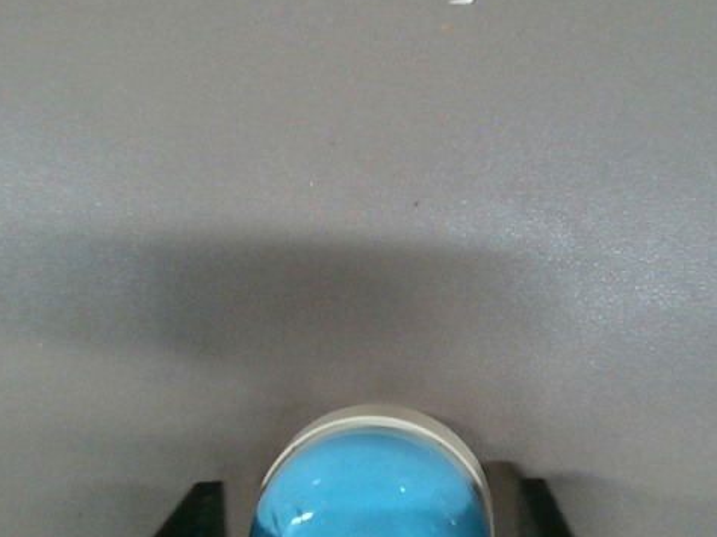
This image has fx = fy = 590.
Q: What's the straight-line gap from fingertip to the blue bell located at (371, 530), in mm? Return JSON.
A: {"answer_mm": 41}
